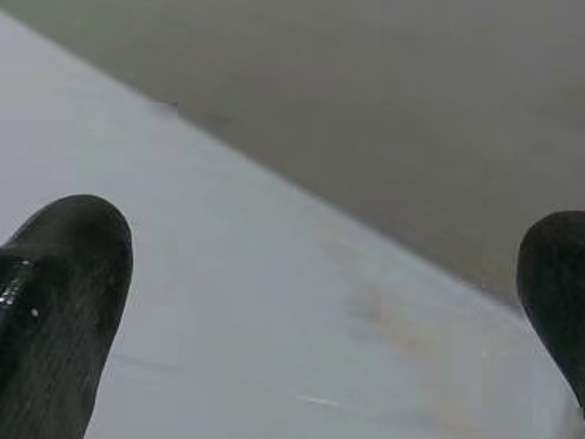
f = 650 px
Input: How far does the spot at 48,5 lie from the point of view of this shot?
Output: 0.906 meters
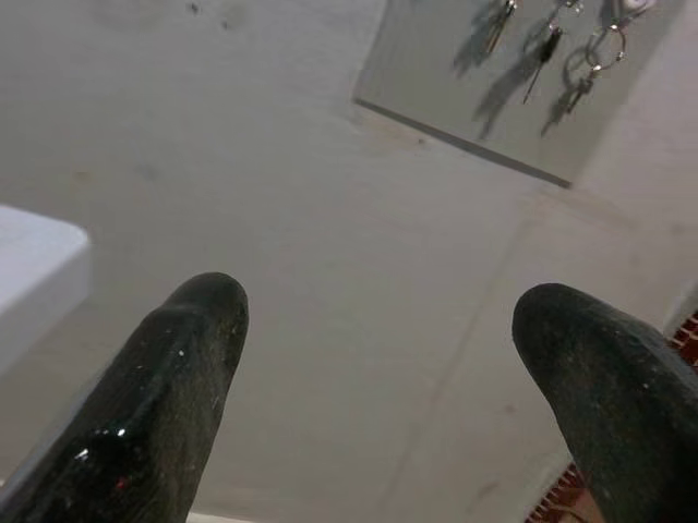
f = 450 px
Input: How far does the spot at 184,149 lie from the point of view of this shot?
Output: 0.514 meters
